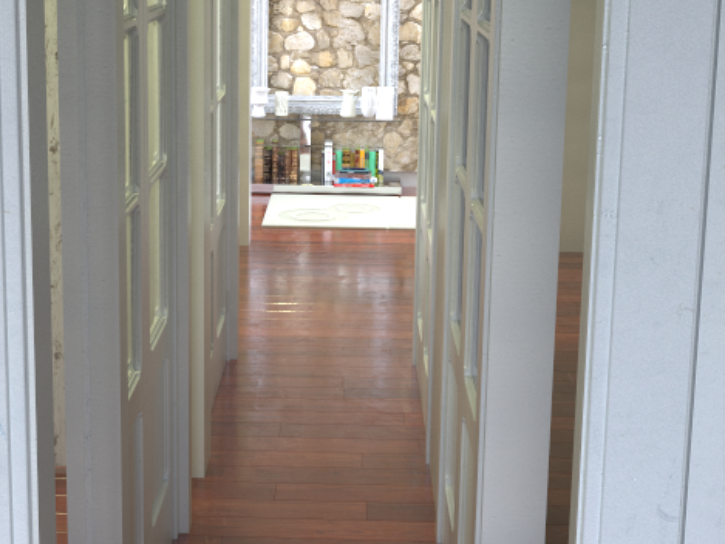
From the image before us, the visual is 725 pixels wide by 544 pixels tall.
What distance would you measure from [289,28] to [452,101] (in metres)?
6.10

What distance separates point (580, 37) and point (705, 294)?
6453 mm

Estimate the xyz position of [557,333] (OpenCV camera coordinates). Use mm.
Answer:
(918, 285, 6511)

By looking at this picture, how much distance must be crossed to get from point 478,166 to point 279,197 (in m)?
6.29

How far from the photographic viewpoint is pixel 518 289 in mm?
2860

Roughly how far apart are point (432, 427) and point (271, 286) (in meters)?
2.63

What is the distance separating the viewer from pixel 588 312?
5.46 feet

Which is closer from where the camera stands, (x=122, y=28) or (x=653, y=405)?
(x=653, y=405)

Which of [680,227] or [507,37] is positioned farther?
[507,37]

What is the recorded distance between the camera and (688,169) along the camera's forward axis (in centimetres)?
159

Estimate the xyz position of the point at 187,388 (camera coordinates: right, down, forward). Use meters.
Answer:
(-0.53, 0.35, 4.17)

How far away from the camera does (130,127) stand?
3.33 metres

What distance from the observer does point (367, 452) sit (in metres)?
4.98

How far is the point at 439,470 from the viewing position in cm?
420

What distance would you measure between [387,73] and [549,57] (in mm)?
7201

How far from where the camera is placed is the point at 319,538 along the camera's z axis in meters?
4.27

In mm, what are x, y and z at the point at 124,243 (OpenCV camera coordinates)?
(-508, -61, 2908)

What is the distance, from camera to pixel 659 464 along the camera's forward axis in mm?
1673

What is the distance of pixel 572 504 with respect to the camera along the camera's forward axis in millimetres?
1808

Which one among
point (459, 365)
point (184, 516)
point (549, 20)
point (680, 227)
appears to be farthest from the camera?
point (184, 516)

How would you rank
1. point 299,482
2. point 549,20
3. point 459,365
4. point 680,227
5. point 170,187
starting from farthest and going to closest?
point 299,482 → point 170,187 → point 459,365 → point 549,20 → point 680,227

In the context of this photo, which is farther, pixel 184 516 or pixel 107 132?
pixel 184 516

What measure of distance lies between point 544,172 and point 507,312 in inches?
12.0
